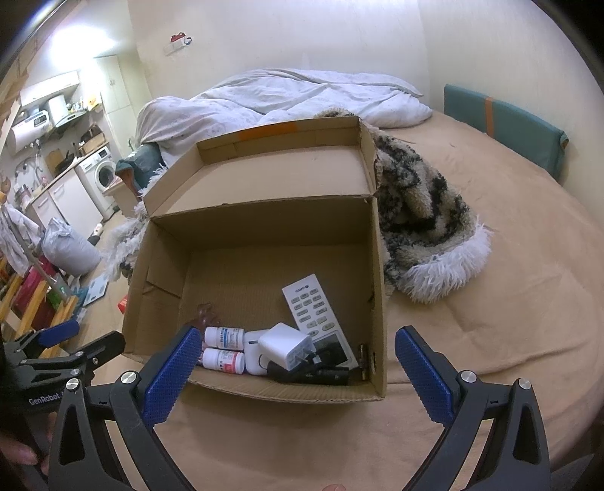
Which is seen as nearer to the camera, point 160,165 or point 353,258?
point 353,258

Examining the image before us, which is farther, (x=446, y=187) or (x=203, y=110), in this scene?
(x=203, y=110)

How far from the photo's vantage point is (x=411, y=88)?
1075mm

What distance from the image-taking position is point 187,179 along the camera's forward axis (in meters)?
0.340

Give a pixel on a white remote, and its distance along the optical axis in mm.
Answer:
(313,306), 263 mm

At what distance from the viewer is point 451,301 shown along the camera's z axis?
272 millimetres

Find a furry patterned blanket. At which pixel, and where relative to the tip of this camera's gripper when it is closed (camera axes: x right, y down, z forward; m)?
(427, 227), offset (0.187, -0.088, 0.177)

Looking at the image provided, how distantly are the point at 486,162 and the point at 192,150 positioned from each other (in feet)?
2.860

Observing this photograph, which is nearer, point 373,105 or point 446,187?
point 446,187

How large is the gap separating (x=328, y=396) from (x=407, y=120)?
1156 millimetres

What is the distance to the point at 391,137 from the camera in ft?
1.000

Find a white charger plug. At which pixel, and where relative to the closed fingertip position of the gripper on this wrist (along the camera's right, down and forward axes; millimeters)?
(285, 346), offset (-16, 48, 91)

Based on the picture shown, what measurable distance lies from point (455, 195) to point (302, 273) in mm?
251

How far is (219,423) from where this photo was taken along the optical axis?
21.1 cm

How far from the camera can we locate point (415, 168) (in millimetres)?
282

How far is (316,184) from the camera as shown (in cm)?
23.9

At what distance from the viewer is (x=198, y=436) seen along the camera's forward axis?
0.199 m

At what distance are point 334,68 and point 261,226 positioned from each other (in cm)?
162.4

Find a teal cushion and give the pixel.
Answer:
(502,121)

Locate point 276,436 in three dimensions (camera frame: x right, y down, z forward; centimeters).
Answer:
(-2.7, 18.8, 19.8)

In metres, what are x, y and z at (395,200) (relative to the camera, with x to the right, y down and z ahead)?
(0.135, -0.087, 0.305)
